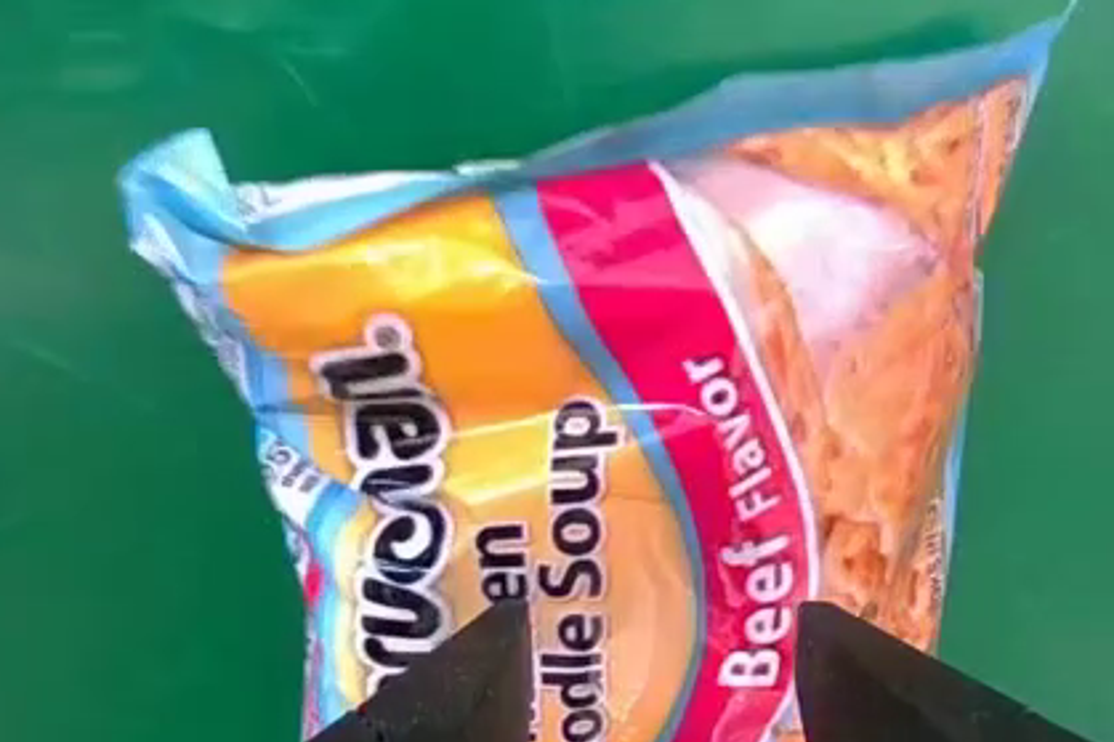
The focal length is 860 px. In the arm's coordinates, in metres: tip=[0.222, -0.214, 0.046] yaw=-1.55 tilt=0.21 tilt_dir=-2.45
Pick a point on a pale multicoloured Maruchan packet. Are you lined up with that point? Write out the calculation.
Pale multicoloured Maruchan packet: pixel (599, 357)
Spot straight below the gripper: (658, 612)
Error right in the image ~ -0.007 m
Error up in the image ~ 0.033 m
Image right, in the arm's axes = (cos(yaw), sin(yaw)) = (cos(-1.55), sin(-1.55)) = (0.021, -1.000)
Image up, in the arm's axes = (-sin(yaw), cos(yaw)) = (1.000, 0.021)
Move = error right * image right + error up * image up = -0.007 * (0.021, -1.000) + 0.033 * (1.000, 0.021) = (0.033, 0.008) m
Target = tip + move = (0.222, -0.214) + (0.033, 0.008) = (0.255, -0.206) m
Distance to move = sqrt(0.033**2 + 0.008**2) = 0.034 m
Lined up (within 0.02 m)? 0.034 >= 0.02, so no
